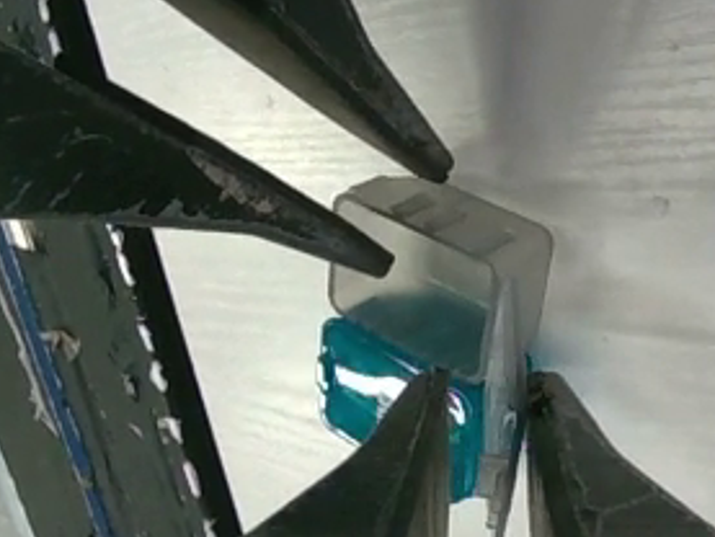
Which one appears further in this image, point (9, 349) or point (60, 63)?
point (9, 349)

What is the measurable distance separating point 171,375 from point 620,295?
157 millimetres

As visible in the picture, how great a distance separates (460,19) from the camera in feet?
0.594

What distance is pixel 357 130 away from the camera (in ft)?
0.532

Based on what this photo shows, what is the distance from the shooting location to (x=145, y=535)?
340 mm

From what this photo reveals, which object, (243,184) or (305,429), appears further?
(305,429)

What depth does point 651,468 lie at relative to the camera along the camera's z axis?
0.617 feet

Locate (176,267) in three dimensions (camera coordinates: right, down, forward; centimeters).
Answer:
(-4.6, 0.0, 27.3)

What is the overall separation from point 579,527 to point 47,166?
6.8 centimetres

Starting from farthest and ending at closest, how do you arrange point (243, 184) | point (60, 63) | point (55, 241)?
point (55, 241), point (60, 63), point (243, 184)

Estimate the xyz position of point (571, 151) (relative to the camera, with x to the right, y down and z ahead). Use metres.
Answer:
(0.038, -0.021, 0.175)

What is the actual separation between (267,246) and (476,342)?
84 mm

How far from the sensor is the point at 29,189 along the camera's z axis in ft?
0.371

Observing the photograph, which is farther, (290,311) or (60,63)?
(60,63)

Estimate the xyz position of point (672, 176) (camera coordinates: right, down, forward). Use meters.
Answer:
(0.052, -0.015, 0.163)

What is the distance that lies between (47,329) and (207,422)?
0.069 meters

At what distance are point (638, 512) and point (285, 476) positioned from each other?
19.5 cm

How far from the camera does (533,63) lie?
17.4 centimetres

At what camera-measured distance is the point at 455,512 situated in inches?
9.17

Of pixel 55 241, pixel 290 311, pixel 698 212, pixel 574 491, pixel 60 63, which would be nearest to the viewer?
pixel 574 491

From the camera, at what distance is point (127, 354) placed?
305 mm

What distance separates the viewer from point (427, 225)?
0.577ft

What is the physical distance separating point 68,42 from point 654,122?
0.165m
